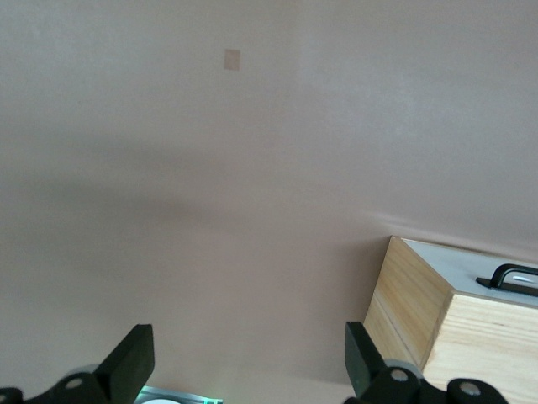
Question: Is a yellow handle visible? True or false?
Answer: False.

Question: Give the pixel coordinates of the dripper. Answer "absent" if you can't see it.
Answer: absent

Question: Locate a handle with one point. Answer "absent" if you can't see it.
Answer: [503, 270]

